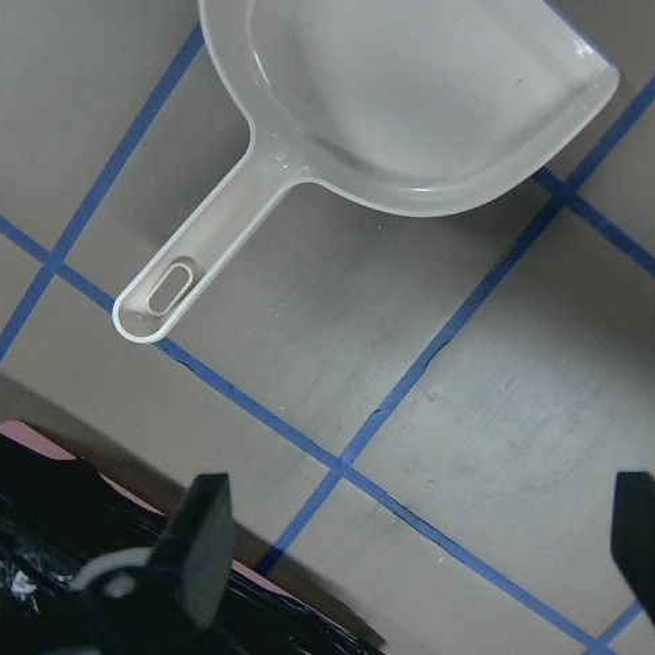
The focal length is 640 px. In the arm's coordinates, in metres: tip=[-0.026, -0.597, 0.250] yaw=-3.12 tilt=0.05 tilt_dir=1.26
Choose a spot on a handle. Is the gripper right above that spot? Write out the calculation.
Handle: at (154, 300)
Going straight down, the gripper lands at: (410, 283)
Gap right in the image ≈ -0.133 m
Gap up in the image ≈ 0.010 m, after correcting for the viewing angle (in raw pixels, the point is below the landing spot)
Image right, in the arm's axes = (cos(yaw), sin(yaw)) = (cos(-3.12), sin(-3.12)) = (-1.000, -0.022)
Image up, in the arm's axes = (-sin(yaw), cos(yaw)) = (0.022, -1.000)
Move = gap right · image right + gap up · image up = -0.133 · (-1.000, -0.022) + 0.010 · (0.022, -1.000) = (0.133, -0.007) m
New position = tip + move = (-0.026, -0.597) + (0.133, -0.007) = (0.107, -0.604) m
Distance to move = √(0.133² + (-0.007)²) = 0.133 m
Lined up (within 0.02 m)? 0.133 ≥ 0.02, so no
